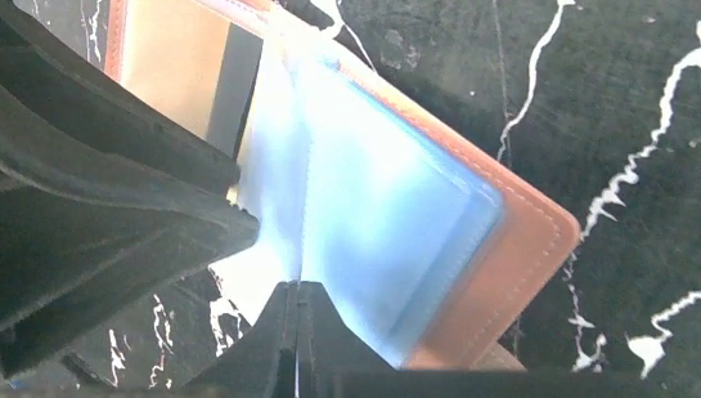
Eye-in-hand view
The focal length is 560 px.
Depth reading at pixel (398,273)? In cm, please.
Answer:
The depth is 15.9 cm.
Range to pixel (498,3)? In cm, please.
Answer:
Roughly 12.7 cm from the viewpoint.
Looking at this photo, what's the depth of pixel (124,322)? In cm, please.
Answer:
It's about 27.2 cm away.
Where along the depth axis is pixel (14,65), counting from the camera? In cm, please.
Answer:
Roughly 11.8 cm from the viewpoint.
Farther one, pixel (387,23) or pixel (7,107)?
Answer:
Pixel (387,23).
Determine whether pixel (143,177) is positioned at a distance of less than 30 cm from the camera.
Answer:
yes
